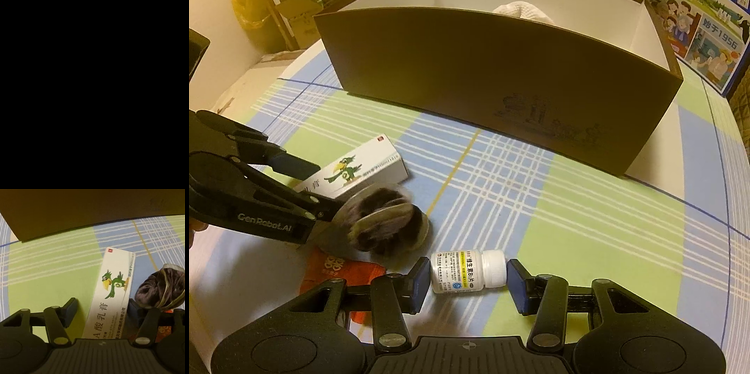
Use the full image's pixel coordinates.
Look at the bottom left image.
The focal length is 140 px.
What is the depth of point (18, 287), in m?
0.171
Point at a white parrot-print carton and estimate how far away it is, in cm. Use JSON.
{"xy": [115, 290], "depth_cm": 15.7}
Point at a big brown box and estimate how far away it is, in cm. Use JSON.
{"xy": [96, 195], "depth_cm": 16.4}
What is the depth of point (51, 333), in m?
0.066
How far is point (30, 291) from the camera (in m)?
0.171
